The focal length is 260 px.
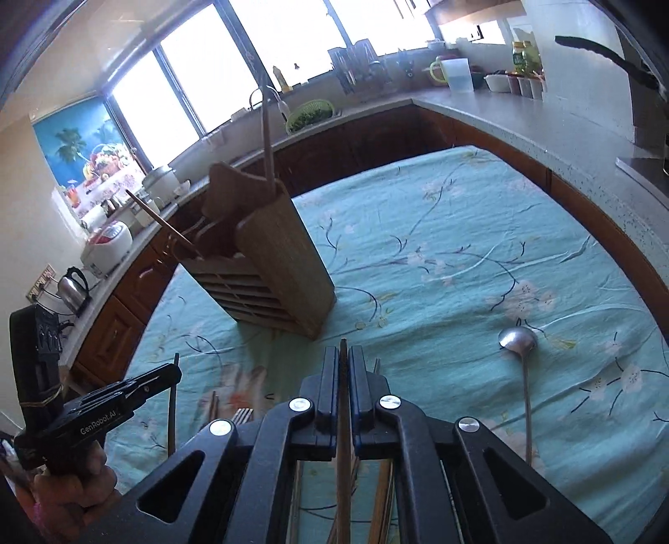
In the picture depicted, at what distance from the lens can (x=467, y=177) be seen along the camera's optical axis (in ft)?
1.202

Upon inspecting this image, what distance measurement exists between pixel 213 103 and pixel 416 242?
209.2cm

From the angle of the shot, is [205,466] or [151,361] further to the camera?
[151,361]

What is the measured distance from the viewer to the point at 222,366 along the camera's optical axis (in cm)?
28.3

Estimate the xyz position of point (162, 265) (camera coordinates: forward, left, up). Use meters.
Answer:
(1.136, 0.946, 0.116)

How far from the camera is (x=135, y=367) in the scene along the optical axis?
360 millimetres

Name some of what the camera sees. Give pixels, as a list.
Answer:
- darker chopstick [343, 460]

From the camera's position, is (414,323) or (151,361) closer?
(414,323)

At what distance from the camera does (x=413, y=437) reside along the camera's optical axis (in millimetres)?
61

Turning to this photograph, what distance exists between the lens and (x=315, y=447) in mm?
65

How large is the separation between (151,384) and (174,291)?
43.6 centimetres

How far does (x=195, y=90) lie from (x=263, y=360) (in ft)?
7.289

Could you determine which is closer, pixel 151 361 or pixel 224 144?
pixel 151 361

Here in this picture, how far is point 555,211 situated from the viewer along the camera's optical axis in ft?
0.799

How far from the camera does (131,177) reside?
153.2 centimetres

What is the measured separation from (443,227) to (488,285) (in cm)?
11.2

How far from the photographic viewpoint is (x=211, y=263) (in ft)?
0.742

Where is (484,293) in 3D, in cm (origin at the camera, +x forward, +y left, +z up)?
(21.8, -13.7, -0.7)
